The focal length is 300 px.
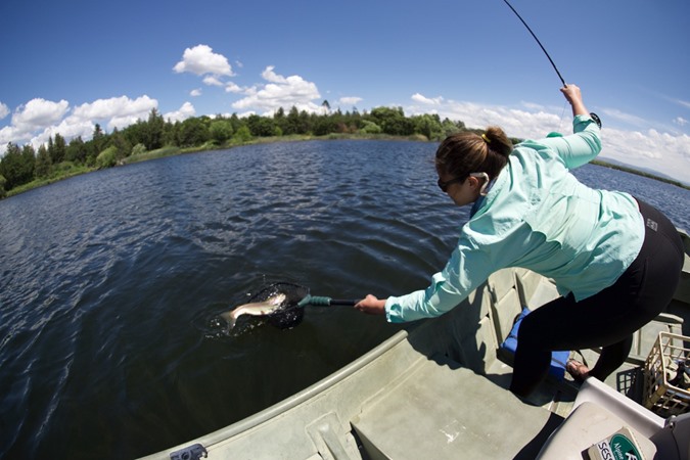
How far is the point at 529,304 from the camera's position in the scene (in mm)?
4660

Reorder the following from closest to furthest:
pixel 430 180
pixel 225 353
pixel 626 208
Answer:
pixel 626 208, pixel 225 353, pixel 430 180

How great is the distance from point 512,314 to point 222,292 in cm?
536

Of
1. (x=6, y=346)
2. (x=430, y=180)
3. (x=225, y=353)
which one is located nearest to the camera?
(x=225, y=353)

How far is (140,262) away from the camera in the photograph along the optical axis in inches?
333

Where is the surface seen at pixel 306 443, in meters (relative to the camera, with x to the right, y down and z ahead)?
(-0.30, 1.63, 2.31)

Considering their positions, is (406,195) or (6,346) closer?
(6,346)

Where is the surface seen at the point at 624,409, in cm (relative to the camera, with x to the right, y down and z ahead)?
(156, 100, 168)

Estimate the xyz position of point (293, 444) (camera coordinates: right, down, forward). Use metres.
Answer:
(-0.38, 1.61, 2.27)

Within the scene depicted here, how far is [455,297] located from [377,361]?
1.03 m

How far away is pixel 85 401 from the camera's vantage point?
4391 mm

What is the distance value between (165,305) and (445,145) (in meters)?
6.36

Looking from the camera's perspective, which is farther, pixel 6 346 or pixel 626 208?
pixel 6 346

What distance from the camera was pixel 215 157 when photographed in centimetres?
4231

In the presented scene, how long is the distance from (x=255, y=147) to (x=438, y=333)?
5890 centimetres

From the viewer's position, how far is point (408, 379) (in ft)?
9.16

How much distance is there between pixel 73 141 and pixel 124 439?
320 ft

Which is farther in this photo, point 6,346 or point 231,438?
point 6,346

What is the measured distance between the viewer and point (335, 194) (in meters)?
14.1

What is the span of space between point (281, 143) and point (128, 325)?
64.1 m

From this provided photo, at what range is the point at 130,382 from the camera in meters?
4.53

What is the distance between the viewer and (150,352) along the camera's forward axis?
16.4 feet

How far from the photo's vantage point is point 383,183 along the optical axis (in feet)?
55.6
